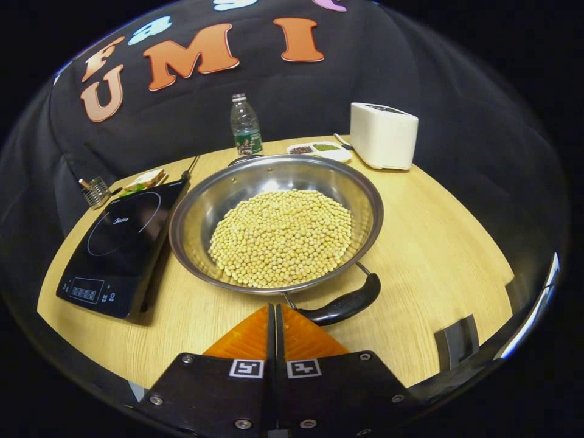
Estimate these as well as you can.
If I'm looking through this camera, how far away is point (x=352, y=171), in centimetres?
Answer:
That's 24.8 cm.
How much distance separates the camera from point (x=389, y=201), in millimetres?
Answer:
Roughly 314 mm from the viewpoint.
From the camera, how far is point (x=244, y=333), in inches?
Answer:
It's roughly 3.7 in from the lens.
